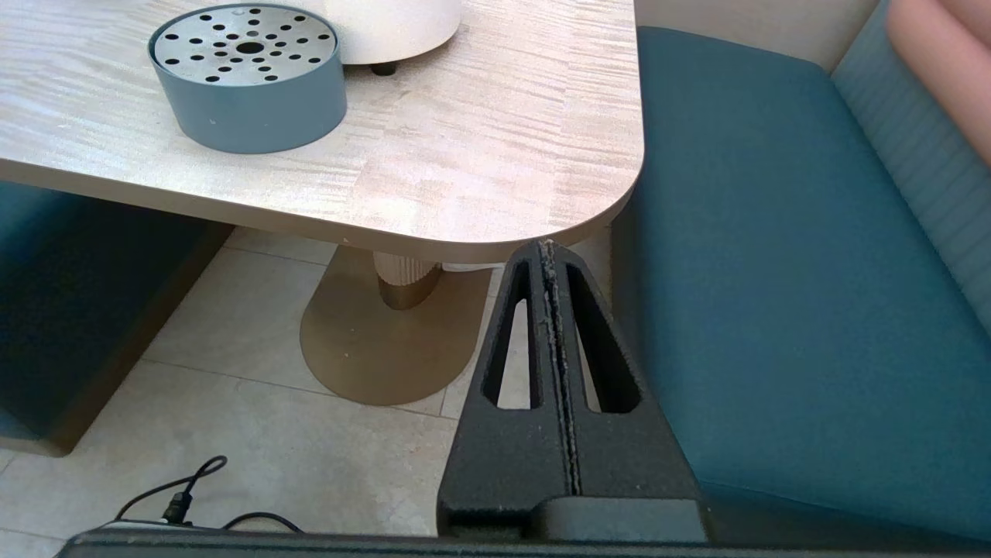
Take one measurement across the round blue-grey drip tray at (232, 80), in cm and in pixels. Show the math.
True size ≈ 11.3 cm
Opposite edges: (164, 90), (341, 65)
Size in pixels = √((341 - 164)² + (90 - 65)²) = 179 px
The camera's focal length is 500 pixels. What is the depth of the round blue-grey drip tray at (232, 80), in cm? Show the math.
Distance from the camera = focal length · true size / size in pixels = 500 · 11.3 / 179 = 31.6 cm
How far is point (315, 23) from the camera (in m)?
0.364
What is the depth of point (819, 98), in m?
1.131
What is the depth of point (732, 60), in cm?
120.9
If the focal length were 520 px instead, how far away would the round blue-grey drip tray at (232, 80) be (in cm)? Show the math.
Distance from the camera = focal length · true size / size in pixels = 520 · 11.3 / 179 = 32.8 cm
